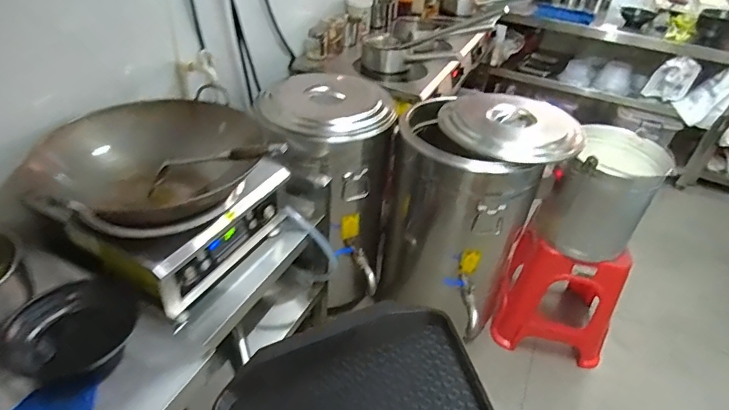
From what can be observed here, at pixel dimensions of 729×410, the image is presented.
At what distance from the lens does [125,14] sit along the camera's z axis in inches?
50.17

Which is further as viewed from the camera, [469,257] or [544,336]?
[544,336]

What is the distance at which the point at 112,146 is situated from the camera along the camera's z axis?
39.40 inches

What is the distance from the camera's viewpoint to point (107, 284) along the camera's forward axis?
895 mm

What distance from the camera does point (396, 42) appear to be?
1.770 meters

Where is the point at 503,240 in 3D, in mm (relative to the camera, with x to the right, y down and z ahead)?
(432, 111, 1421)

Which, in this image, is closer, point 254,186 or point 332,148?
point 254,186

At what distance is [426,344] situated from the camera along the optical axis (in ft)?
1.732

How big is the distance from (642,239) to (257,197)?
1.952 metres

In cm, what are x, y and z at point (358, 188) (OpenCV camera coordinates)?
(-1.8, -5.1, 139.4)

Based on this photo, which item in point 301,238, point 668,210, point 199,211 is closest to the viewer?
point 199,211

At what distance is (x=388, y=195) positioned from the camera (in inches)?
61.60

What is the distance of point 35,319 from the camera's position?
2.415ft

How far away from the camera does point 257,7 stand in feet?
5.034

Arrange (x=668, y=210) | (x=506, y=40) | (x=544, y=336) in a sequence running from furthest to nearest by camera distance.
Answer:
(x=506, y=40), (x=668, y=210), (x=544, y=336)

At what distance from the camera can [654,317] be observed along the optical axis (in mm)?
1894

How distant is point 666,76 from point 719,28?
0.984 feet

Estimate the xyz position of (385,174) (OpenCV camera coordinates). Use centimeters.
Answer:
(7.1, -10.2, 150.8)

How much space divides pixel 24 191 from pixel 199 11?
700mm

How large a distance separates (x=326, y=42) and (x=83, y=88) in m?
0.876

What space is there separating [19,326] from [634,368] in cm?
184.4

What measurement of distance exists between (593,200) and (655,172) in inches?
6.93

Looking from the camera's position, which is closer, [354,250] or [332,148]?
[332,148]
